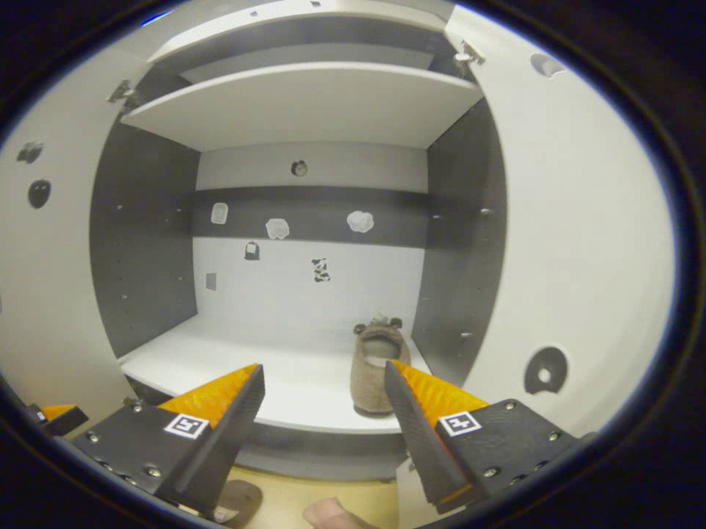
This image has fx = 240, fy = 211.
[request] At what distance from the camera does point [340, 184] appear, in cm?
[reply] 43.2
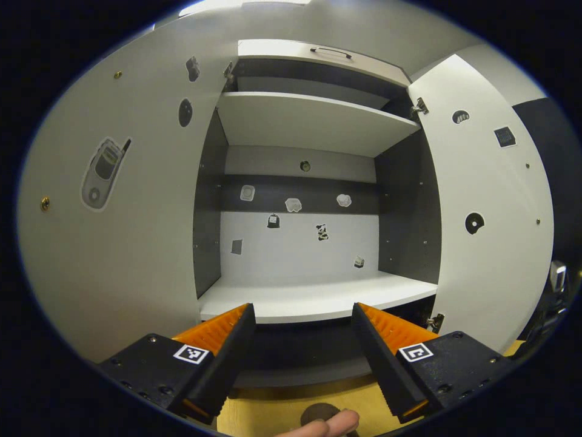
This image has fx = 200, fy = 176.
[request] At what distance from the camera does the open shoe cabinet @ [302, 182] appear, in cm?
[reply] 54.7
